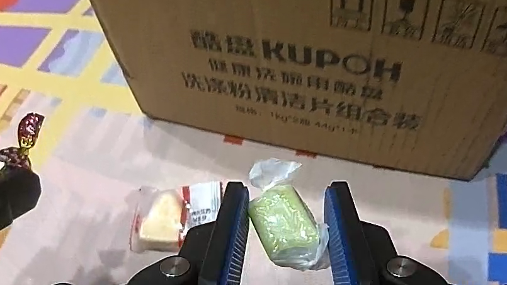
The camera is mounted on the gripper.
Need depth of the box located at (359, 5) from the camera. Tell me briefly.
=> Depth: 15 cm.
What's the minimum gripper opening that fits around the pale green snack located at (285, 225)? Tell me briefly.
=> Just about 2 cm.
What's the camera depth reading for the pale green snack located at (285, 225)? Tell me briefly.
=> The pale green snack located at (285, 225) sits about 11 cm away.
